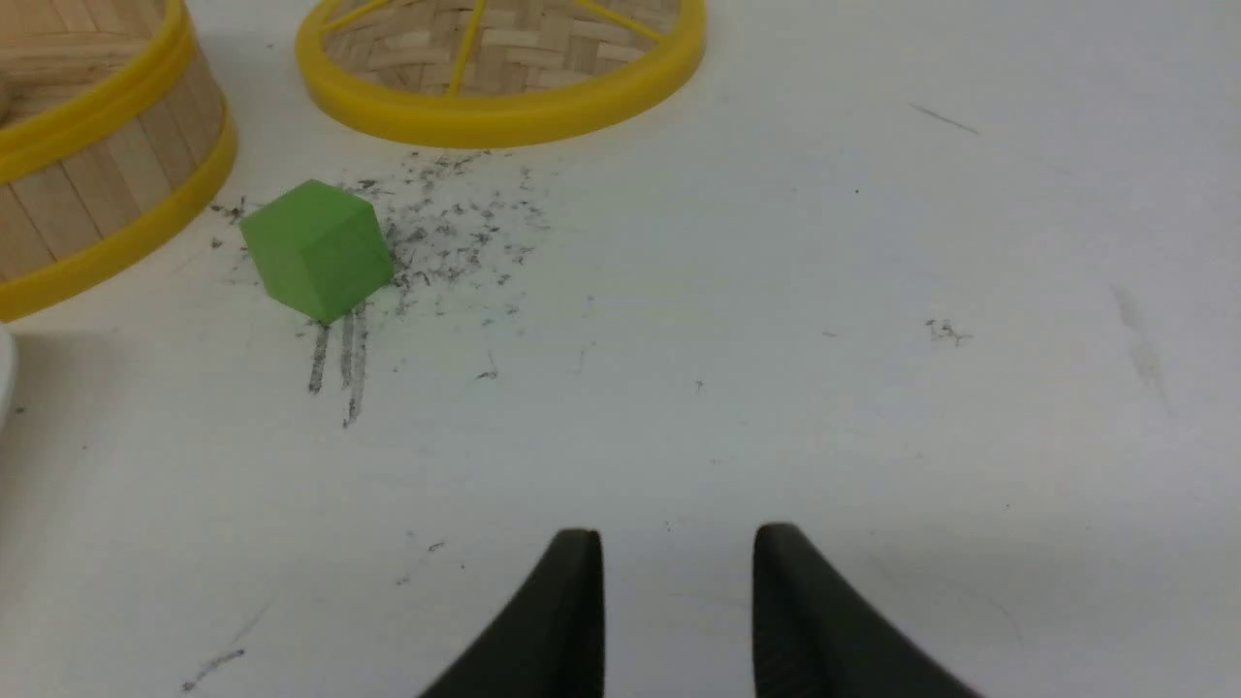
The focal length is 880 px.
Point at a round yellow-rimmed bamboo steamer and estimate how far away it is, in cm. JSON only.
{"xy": [97, 183], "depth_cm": 33.6}
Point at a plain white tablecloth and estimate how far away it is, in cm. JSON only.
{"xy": [872, 339], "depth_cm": 31.4}
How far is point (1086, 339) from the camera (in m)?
0.309
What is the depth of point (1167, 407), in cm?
28.6
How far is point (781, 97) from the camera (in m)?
0.437
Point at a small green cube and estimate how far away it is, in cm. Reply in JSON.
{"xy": [319, 248], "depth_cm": 31.3}
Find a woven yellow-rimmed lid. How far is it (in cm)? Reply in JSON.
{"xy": [504, 120], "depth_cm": 40.3}
